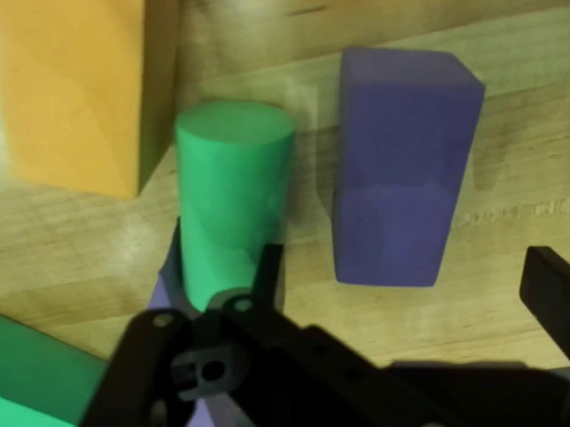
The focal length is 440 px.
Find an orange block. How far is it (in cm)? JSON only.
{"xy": [70, 89], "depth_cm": 11.5}
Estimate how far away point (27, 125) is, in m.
0.12
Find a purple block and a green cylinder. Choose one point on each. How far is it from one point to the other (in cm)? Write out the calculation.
Purple block: at (402, 172), depth ≈ 12.8 cm
Green cylinder: at (232, 196), depth ≈ 13.5 cm
Gap in the image plane ≈ 5.2 cm
Depth gap = 13.5 − 12.8 = 0.7 cm
Total distance = √(gap in the image plane² + depth gap²) = √(5.2² + 0.7²) = 5.2 cm
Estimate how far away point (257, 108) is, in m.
0.15
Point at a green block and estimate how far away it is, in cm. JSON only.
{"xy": [10, 374], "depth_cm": 19.3}
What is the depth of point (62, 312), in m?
0.21
